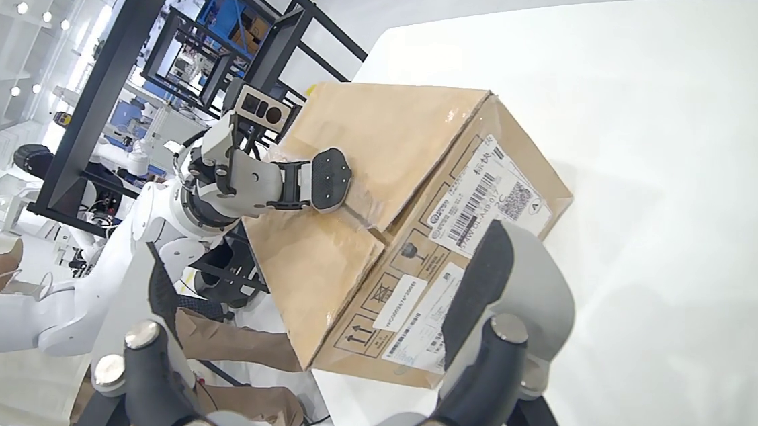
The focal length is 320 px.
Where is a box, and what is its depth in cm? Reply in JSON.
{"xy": [363, 283], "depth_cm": 24.2}
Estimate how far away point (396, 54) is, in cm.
67.9
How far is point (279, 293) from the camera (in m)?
0.317
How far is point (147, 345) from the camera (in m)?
0.074
